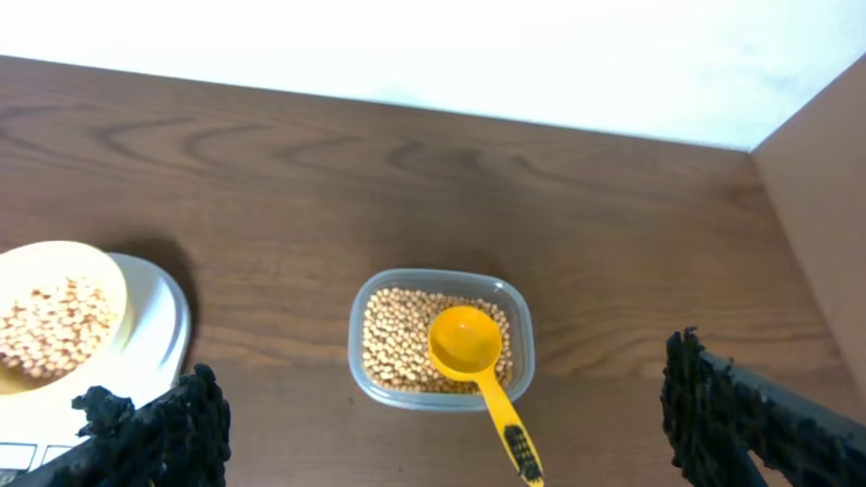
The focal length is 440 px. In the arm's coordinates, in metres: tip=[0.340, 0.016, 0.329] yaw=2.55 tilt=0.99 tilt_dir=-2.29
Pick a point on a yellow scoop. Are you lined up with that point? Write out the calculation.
Yellow scoop: at (464, 330)
Where the gripper would land, going straight down: (357, 479)
Gap right in the image: about 0.083 m
Gap up in the image: about 0.117 m
Image right, in the arm's axes = (cos(yaw), sin(yaw)) = (cos(2.55), sin(2.55)) = (-0.830, 0.558)
Image up, in the arm's axes = (-sin(yaw), cos(yaw)) = (-0.558, -0.830)
Move = gap right * image right + gap up * image up = 0.083 * (-0.830, 0.558) + 0.117 * (-0.558, -0.830) = (-0.134, -0.051) m
Goal = tip + move = (0.340, 0.016) + (-0.134, -0.051) = (0.206, -0.035) m
Distance to move = sqrt((-0.134)^2 + (-0.051)^2) = 0.143 m
Lined up (within 0.02 m)? 0.143 >= 0.02, so no
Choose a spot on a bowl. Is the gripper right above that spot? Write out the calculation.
Bowl: at (474, 286)
Where the gripper would land, going straight down: (357, 479)
Gap right in the image: about 0.093 m
Gap up in the image: about 0.160 m
Image right, in the arm's axes = (cos(yaw), sin(yaw)) = (cos(2.55), sin(2.55)) = (-0.830, 0.558)
Image up, in the arm's axes = (-sin(yaw), cos(yaw)) = (-0.558, -0.830)
Move = gap right * image right + gap up * image up = 0.093 * (-0.830, 0.558) + 0.160 * (-0.558, -0.830) = (-0.166, -0.081) m
Goal = tip + move = (0.340, 0.016) + (-0.166, -0.081) = (0.174, -0.065) m
Distance to move = sqrt((-0.166)^2 + (-0.081)^2) = 0.185 m
Lined up (within 0.02 m)? 0.185 >= 0.02, so no
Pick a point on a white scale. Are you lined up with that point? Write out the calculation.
White scale: at (41, 424)
Where the gripper would land, going straight down: (357, 479)
Gap right in the image: about -0.247 m
Gap up in the image: about 0.034 m
Image right, in the arm's axes = (cos(yaw), sin(yaw)) = (cos(2.55), sin(2.55)) = (-0.830, 0.558)
Image up, in the arm's axes = (-sin(yaw), cos(yaw)) = (-0.558, -0.830)
Move = gap right * image right + gap up * image up = -0.247 * (-0.830, 0.558) + 0.034 * (-0.558, -0.830) = (0.186, -0.166) m
Goal = tip + move = (0.340, 0.016) + (0.186, -0.166) = (0.526, -0.150) m
Distance to move = sqrt(0.186^2 + (-0.166)^2) = 0.249 m
Lined up (within 0.02 m)? 0.249 >= 0.02, so no
